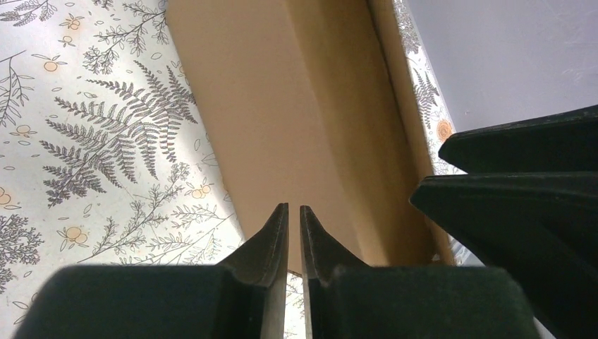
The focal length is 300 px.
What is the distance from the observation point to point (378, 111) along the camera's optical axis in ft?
0.551

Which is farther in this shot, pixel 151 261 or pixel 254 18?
pixel 151 261

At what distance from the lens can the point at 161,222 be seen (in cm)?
28.8

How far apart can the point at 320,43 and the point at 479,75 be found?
0.466 m

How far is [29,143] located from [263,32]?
0.213 metres

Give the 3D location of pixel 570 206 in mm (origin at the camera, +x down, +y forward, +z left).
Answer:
(9, 79, -72)

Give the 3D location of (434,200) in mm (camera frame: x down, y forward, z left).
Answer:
(10, 110, -49)

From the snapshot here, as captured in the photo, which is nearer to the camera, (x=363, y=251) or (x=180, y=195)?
(x=363, y=251)

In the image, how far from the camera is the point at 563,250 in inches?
3.42

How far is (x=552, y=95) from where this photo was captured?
45.4 centimetres

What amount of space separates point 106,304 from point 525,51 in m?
0.581

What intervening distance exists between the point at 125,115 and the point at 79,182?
7.0cm

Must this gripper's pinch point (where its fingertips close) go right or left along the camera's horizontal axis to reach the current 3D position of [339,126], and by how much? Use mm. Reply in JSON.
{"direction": "right", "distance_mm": 23}

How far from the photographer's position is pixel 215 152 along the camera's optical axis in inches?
12.23

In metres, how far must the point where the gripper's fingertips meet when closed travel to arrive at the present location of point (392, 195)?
0.057

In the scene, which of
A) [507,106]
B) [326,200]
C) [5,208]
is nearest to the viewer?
[326,200]

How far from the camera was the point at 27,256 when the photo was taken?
238mm

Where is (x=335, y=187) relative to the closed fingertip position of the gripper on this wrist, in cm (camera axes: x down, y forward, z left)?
(-1.0, 2.2, -2.2)

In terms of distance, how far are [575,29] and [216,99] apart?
47.4 cm

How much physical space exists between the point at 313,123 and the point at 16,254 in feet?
0.837

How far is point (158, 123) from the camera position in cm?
28.9

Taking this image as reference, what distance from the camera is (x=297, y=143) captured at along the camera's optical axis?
187 millimetres

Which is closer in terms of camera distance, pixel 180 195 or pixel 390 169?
pixel 390 169

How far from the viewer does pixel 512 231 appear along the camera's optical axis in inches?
3.74

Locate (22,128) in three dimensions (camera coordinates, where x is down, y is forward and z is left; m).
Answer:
(-0.035, 0.239, 0.221)

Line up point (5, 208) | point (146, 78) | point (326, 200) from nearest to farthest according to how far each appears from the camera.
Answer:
1. point (326, 200)
2. point (5, 208)
3. point (146, 78)

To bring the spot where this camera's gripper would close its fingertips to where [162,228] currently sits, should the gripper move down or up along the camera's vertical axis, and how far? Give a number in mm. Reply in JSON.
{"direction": "down", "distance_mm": 34}
